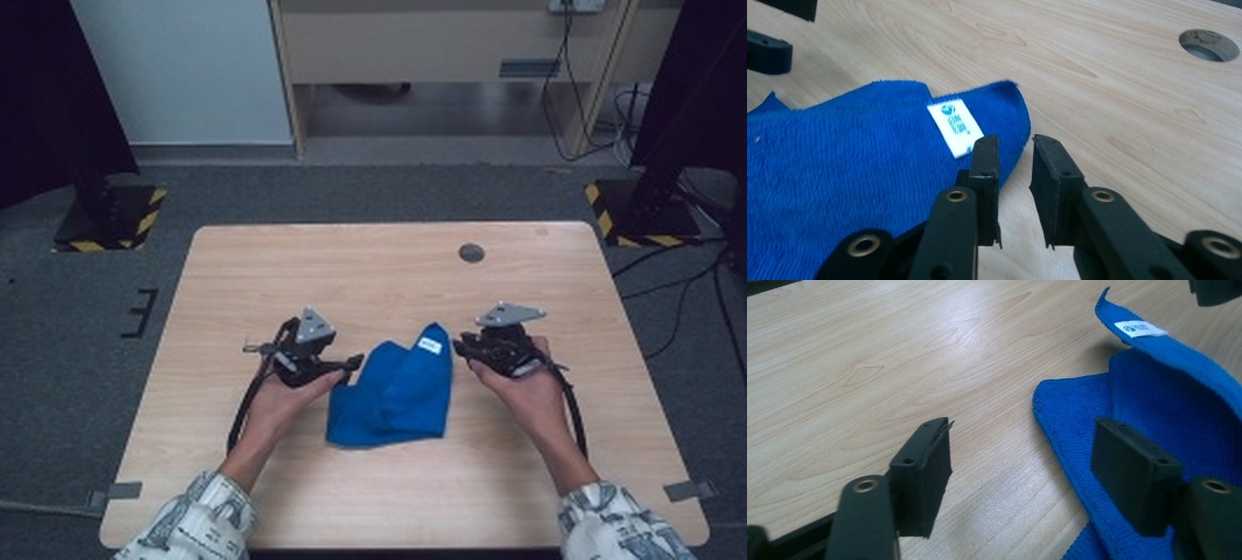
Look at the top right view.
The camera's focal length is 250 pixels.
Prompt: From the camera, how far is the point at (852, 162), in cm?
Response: The point at (852, 162) sits about 10.2 centimetres away.

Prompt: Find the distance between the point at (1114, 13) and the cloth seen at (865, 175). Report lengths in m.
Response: 0.286 metres or so.

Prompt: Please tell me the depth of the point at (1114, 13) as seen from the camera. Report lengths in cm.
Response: The point at (1114, 13) sits about 26.8 centimetres away.

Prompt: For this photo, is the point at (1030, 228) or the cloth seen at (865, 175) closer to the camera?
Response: The cloth seen at (865, 175).

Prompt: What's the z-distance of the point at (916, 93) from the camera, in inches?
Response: The point at (916, 93) sits about 7.6 inches away.

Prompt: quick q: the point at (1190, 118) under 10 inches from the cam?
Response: Yes

